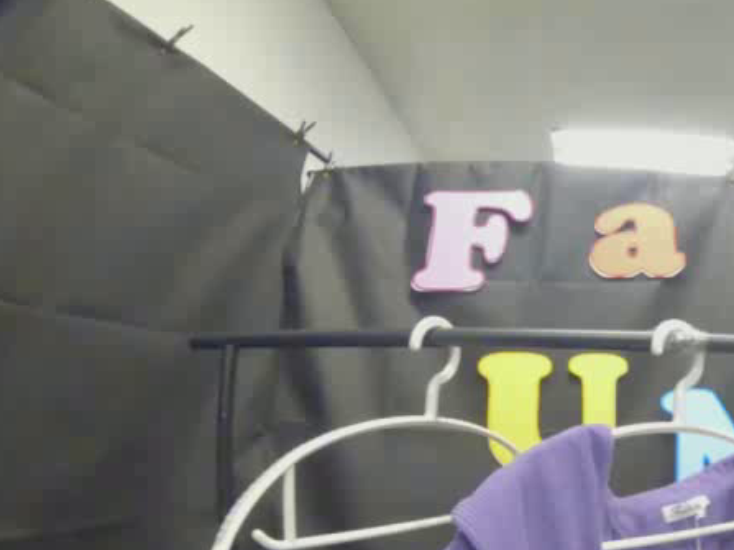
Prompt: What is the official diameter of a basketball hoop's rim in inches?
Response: 18 inches

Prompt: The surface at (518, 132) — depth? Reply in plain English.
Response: Close to 3.39 m.

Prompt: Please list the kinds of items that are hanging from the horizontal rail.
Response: White hangers and a purple garment

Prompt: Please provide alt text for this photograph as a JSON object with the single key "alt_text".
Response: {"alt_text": "A clothing rack with white hangers and a purple garment stands before a dark backdrop decorated with colourful letters."}

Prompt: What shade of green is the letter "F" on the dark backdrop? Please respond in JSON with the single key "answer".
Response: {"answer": "The letter \"F\" is not green; it is a pale pinkish purple."}

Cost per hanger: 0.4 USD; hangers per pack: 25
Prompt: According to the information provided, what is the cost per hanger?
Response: 0.4 USD

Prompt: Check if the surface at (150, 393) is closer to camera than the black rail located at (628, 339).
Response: No

